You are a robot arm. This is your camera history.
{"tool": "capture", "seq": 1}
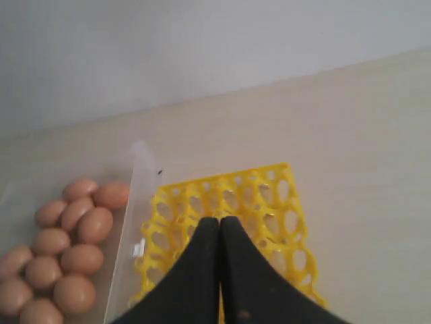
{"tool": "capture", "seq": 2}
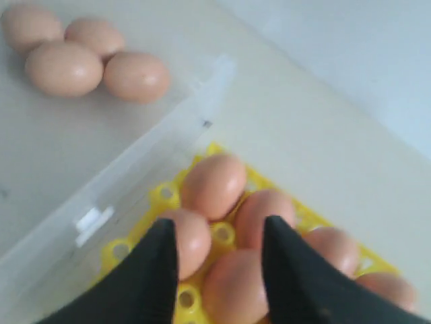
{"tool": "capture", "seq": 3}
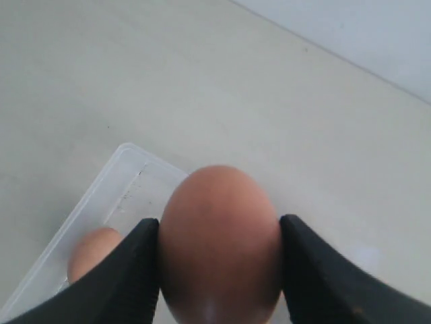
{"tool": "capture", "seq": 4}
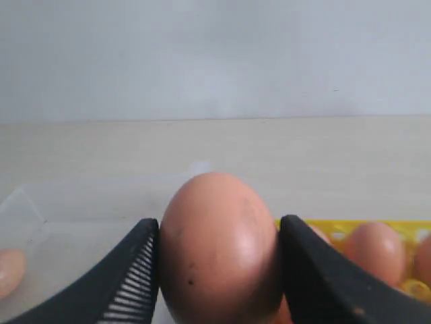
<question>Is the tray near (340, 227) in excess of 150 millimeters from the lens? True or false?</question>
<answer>true</answer>
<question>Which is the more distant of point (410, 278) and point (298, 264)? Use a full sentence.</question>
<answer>As for point (410, 278) and point (298, 264), the farther away is point (410, 278).</answer>
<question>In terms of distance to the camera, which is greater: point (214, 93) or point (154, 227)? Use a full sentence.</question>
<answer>When point (214, 93) and point (154, 227) are compared by camera distance, the farther is point (214, 93).</answer>
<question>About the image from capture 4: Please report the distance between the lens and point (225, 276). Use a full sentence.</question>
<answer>Seen from the camera, point (225, 276) lies at a depth of 91 millimeters.</answer>
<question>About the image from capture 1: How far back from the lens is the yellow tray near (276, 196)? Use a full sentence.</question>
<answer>Looking through the camera, the yellow tray near (276, 196) is about 419 millimeters away.</answer>
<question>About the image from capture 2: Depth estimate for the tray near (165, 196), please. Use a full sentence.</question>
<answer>The z-distance from the camera to the tray near (165, 196) is 231 millimeters.</answer>
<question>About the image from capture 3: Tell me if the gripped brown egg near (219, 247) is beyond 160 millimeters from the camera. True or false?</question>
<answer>false</answer>
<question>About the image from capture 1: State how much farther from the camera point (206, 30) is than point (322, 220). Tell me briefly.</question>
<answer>The range offset of point (206, 30) beyond point (322, 220) is 154 millimeters.</answer>
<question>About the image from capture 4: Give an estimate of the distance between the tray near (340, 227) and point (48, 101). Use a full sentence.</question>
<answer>The Euclidean distance from the tray near (340, 227) to point (48, 101) measures 575 millimeters.</answer>
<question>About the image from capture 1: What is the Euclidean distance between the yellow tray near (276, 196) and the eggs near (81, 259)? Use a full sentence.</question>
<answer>The straight-line distance between the yellow tray near (276, 196) and the eggs near (81, 259) is 255 millimeters.</answer>
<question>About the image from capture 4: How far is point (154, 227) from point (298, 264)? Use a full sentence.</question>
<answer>In the real scene, point (154, 227) and point (298, 264) are separated by 46 millimeters, point to point.</answer>
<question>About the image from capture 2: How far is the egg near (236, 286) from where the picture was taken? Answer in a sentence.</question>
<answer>The distance between the camera and the egg near (236, 286) comes out to 189 millimeters.</answer>
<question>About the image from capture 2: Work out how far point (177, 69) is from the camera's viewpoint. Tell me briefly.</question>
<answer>The depth of point (177, 69) is 385 millimeters.</answer>
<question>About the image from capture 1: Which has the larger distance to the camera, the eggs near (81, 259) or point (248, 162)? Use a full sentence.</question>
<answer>Between the eggs near (81, 259) and point (248, 162), the greater distance from the camera belongs to point (248, 162).</answer>
